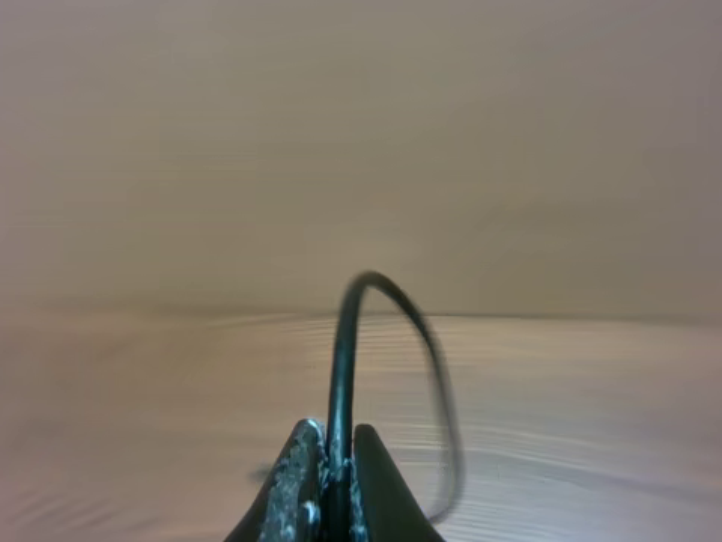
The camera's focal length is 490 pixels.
Let me know the depth of point <593, 137>.
Options: 0.20 m | 0.38 m
-> 0.38 m
Let me know the depth of point <232, 110>.
Options: 0.17 m | 0.28 m | 0.43 m | 0.11 m
-> 0.43 m
Let me know the depth of point <405, 313>.
Options: 0.59 m | 0.22 m | 0.36 m | 0.95 m
-> 0.59 m
Let me know the depth of point <712, 479>.
Options: 0.20 m | 0.40 m
-> 0.40 m
Let me know the depth of point <473, 131>.
Options: 0.40 m | 0.56 m
-> 0.40 m
Let me know the depth of point <286, 271>.
Options: 0.28 m | 0.59 m
-> 0.59 m
At what distance from the camera does point <285, 92> appear?
Options: 0.24 m | 0.41 m
-> 0.41 m
Based on this photo, what's the distance between point <285, 92> and point <473, 131>?
Options: 0.16 m | 0.08 m
-> 0.16 m
